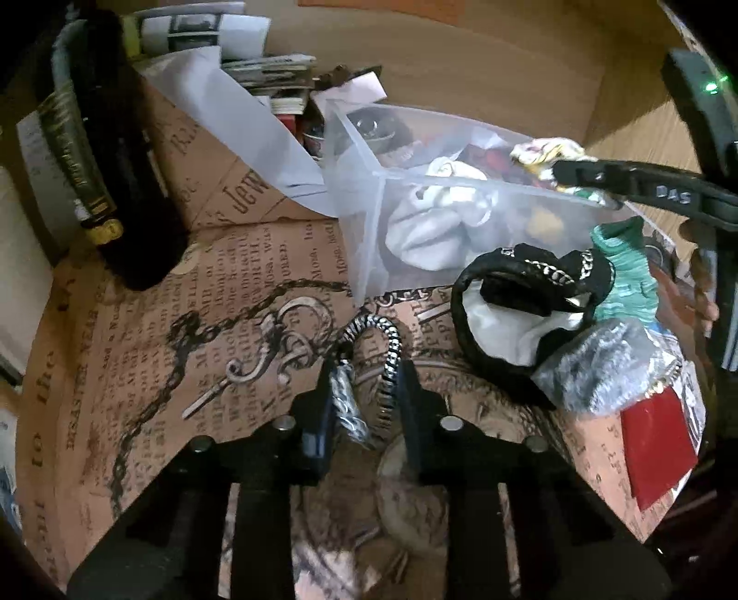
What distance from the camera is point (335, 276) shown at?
17.5 cm

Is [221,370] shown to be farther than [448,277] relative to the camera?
No

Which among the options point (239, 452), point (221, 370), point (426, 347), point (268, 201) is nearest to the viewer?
point (239, 452)

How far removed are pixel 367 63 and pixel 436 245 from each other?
296mm

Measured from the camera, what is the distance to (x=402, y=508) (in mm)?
88

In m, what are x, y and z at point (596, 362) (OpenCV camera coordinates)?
(0.101, 0.029, 0.093)

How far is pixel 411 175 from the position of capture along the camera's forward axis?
101mm

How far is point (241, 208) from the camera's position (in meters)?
0.17

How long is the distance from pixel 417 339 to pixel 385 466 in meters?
0.07

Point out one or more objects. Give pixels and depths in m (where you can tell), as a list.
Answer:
- black-and-silver braided ring [394,342]
- red card [654,443]
- green cloth [622,273]
- dark wine bottle [106,153]
- bin [364,231]: 0.120 m

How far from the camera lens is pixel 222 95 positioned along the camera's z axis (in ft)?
0.51

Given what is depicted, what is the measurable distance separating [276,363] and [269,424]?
5.5 cm

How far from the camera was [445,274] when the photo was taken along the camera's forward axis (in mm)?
164

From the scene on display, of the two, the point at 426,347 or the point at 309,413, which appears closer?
the point at 309,413

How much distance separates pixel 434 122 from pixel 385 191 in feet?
0.61

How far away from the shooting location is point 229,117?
0.545 feet

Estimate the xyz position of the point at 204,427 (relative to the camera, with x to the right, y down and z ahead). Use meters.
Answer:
(-0.074, 0.058, 0.101)

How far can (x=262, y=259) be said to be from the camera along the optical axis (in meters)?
0.18
